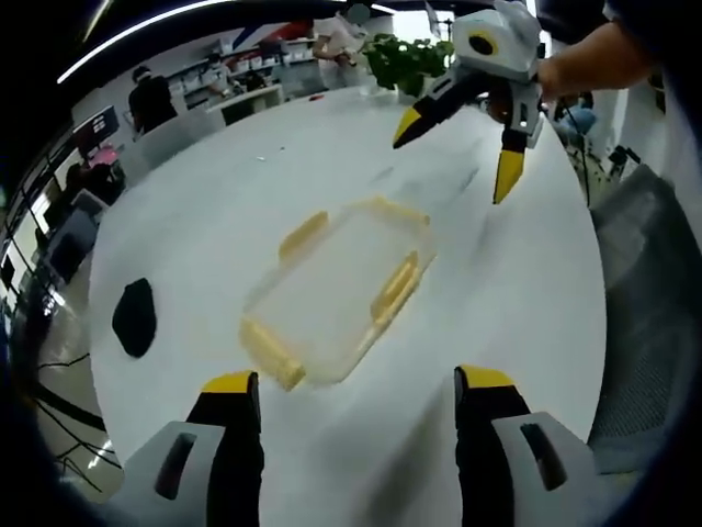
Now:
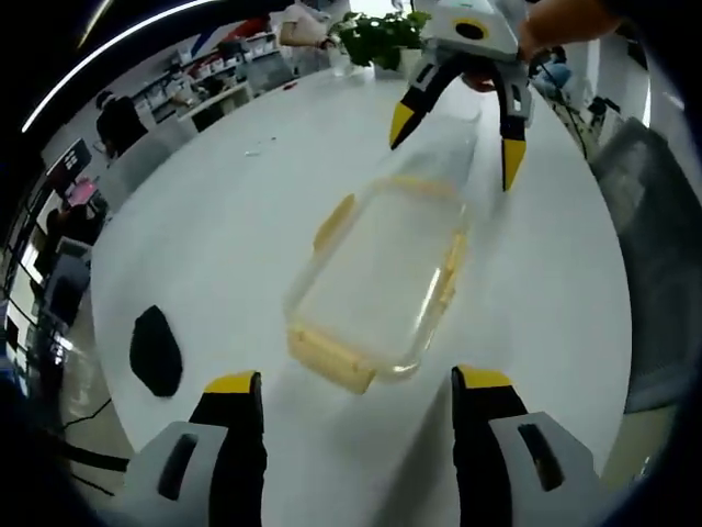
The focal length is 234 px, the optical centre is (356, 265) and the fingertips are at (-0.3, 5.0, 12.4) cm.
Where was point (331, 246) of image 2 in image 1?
[296, 257]
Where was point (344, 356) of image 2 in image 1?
[279, 352]
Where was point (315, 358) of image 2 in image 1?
[258, 350]
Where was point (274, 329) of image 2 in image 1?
[234, 320]
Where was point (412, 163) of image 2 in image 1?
[402, 188]
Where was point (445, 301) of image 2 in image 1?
[384, 322]
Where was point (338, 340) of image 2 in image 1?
[277, 338]
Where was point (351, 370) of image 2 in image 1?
[282, 366]
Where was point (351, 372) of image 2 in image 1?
[282, 368]
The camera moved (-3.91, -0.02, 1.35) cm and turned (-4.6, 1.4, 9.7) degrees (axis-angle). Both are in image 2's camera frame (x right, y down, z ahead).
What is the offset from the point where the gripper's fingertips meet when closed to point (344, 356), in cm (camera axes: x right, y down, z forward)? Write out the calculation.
In image 1: (279, 352)
Lens distortion: too large to triangulate
Depth by eye: about 13.8 cm
Right of the camera: about -0.7 cm
Down from the camera: about 5.7 cm
Offset = (right, down, depth) - fingertips = (-0.7, 5.7, 13.8) - (-0.3, 5.0, 12.4) = (-0.4, 0.7, 1.4) cm
Between the fingers? maybe
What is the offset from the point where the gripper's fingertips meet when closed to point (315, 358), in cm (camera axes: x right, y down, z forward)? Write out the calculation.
In image 1: (258, 350)
Lens distortion: too large to triangulate
Depth by eye: about 14.6 cm
Right of the camera: about -2.8 cm
Down from the camera: about 6.3 cm
Offset = (right, down, depth) - fingertips = (-2.8, 6.3, 14.6) - (-0.3, 5.0, 12.4) = (-2.5, 1.3, 2.2) cm
Between the fingers? no
